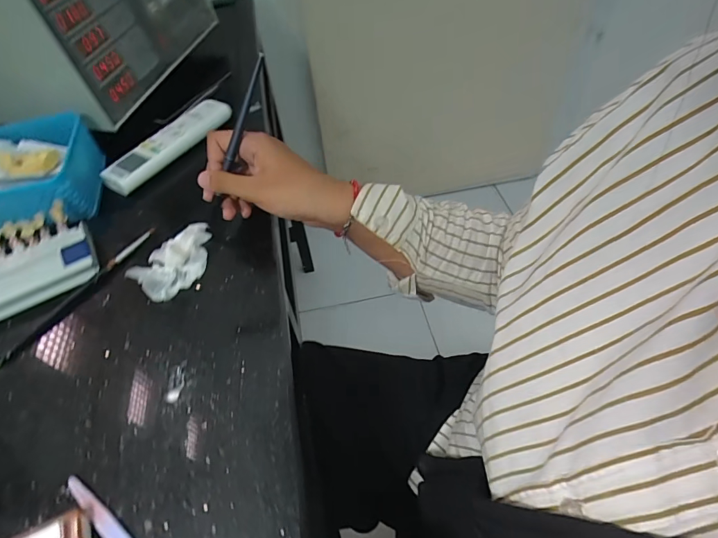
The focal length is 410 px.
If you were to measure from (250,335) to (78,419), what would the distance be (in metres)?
0.127

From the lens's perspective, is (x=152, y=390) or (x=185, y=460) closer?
(x=185, y=460)

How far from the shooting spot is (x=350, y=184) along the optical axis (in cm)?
36.1

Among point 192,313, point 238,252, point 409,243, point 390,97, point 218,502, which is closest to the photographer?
point 218,502

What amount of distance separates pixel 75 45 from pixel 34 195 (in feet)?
0.607

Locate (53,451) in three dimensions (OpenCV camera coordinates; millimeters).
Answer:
(-202, 121, 265)

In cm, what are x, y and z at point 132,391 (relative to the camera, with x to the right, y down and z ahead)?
(-16.2, 8.7, 28.8)

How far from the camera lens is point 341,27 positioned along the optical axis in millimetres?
658

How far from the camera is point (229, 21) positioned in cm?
73.7

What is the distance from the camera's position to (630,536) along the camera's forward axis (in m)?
0.181

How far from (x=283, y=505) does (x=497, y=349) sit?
16.0 centimetres

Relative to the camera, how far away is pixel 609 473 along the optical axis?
0.627 ft

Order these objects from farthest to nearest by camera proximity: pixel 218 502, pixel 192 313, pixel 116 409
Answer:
1. pixel 192 313
2. pixel 116 409
3. pixel 218 502

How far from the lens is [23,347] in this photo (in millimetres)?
315

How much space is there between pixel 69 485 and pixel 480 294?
345mm

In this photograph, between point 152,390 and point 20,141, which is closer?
point 152,390

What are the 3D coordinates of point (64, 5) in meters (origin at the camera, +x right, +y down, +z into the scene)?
(-0.315, -0.283, 0.429)

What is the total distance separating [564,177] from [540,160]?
140.2cm

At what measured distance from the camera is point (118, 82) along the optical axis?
49.7 centimetres

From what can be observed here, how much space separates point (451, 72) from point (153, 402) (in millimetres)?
960

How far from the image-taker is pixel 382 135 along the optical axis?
125.2 centimetres

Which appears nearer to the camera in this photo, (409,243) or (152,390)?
(152,390)

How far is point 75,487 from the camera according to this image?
0.247 metres
